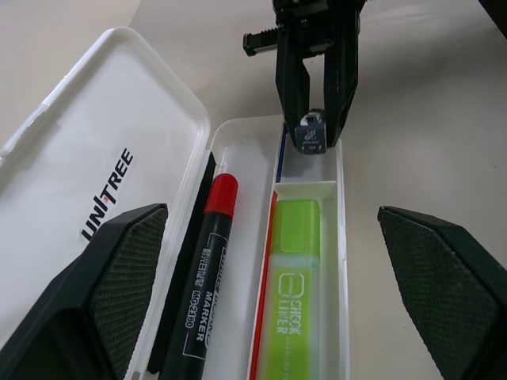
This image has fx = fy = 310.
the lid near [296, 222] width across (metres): 0.025
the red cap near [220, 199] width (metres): 0.015
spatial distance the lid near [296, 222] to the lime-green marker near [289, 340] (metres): 0.060
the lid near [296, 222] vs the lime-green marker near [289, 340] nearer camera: lime-green marker
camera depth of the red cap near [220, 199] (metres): 0.181
